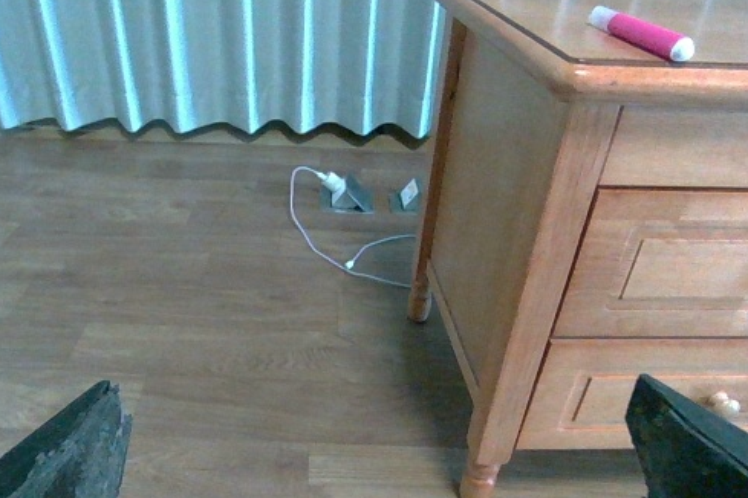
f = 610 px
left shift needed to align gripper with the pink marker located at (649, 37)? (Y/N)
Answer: N.
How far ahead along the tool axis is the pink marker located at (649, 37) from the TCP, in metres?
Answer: 0.378
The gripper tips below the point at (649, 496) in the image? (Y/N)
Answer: N.
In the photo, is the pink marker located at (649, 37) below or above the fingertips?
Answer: Above.
